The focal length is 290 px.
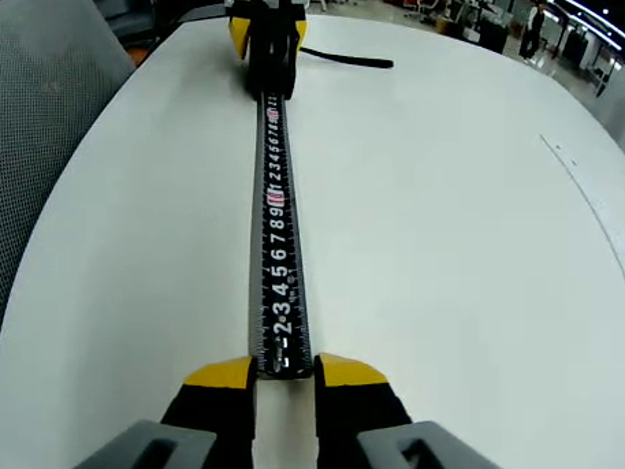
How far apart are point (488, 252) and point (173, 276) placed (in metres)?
0.21

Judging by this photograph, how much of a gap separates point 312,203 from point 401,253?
0.07m

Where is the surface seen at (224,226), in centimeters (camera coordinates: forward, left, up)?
(17.3, 5.4, 0.5)

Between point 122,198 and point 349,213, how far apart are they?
162 mm

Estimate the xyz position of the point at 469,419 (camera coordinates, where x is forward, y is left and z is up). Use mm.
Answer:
(117, -88, -101)

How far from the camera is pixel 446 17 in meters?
3.35

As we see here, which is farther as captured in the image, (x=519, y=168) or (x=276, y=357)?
(x=519, y=168)

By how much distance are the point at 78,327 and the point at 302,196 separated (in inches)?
6.60

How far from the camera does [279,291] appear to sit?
0.14 meters

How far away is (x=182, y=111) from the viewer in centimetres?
24.3

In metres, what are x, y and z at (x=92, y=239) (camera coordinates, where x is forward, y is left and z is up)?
(0.154, 0.148, -0.006)

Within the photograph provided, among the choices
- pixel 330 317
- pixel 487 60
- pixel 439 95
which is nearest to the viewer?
pixel 330 317

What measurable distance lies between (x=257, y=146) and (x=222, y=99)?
0.10 meters

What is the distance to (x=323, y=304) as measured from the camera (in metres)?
0.15

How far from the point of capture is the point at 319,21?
475 mm

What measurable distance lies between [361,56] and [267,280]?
0.37 m

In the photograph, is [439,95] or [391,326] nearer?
[391,326]

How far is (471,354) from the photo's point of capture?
0.14m

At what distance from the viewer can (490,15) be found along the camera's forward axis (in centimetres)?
302.2

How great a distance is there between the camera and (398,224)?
0.613 ft

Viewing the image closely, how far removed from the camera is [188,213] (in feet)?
0.57

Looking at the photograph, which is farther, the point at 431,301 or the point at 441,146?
the point at 441,146

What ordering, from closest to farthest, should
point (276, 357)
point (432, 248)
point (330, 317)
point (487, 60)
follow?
point (276, 357), point (330, 317), point (432, 248), point (487, 60)
